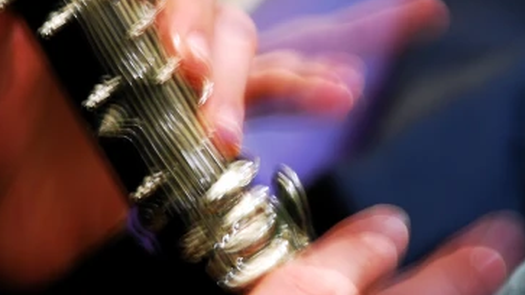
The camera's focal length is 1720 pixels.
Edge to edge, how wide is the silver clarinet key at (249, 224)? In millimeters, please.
15 millimeters
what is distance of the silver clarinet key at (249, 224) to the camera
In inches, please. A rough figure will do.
21 inches
